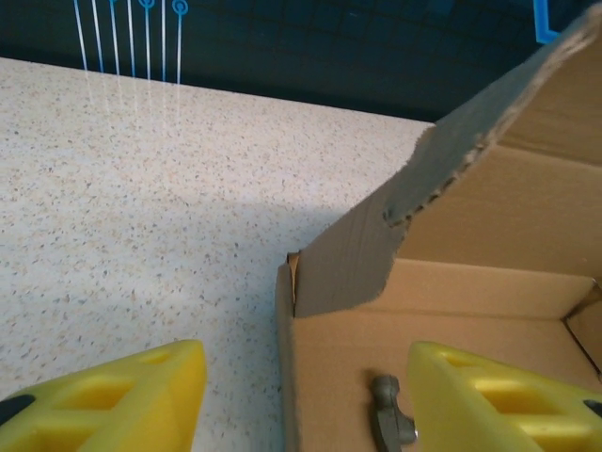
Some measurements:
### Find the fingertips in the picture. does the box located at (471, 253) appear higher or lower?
higher

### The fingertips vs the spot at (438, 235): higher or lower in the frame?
lower

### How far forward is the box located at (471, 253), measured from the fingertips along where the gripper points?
approx. 5.9 inches

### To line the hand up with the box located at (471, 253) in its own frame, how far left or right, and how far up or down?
right 4.5 inches / down 2.3 inches

